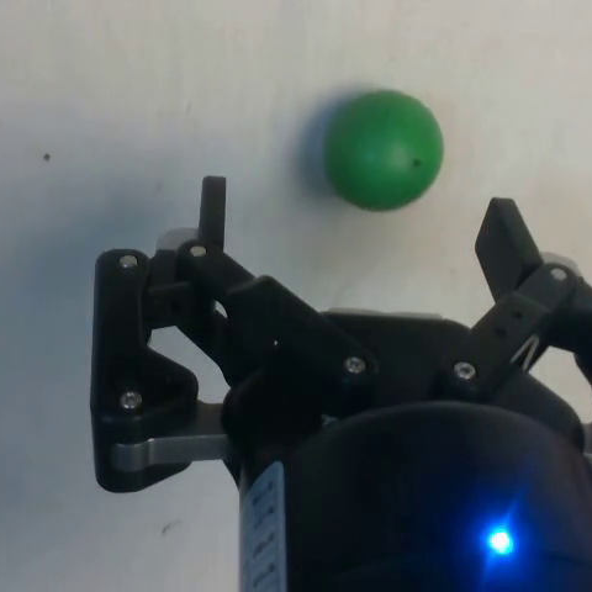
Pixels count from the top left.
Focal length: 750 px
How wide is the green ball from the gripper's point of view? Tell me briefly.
About 0.041m across.
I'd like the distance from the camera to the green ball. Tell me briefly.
Its depth is about 0.254m.
